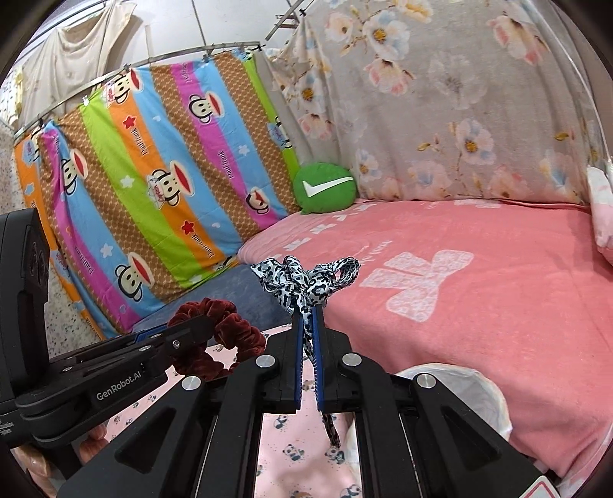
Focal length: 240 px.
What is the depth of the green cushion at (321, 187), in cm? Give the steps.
Actual span ≈ 34.6 cm
Endpoints: (293, 188), (356, 187)
Apparent span = √((356 - 293)² + (188 - 187)²) = 63 px
Depth = focal length × actual span / apparent span = 240 × 34.6 / 63 = 131.8 cm
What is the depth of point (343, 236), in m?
0.881
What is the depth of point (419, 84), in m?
0.612
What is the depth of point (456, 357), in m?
0.302
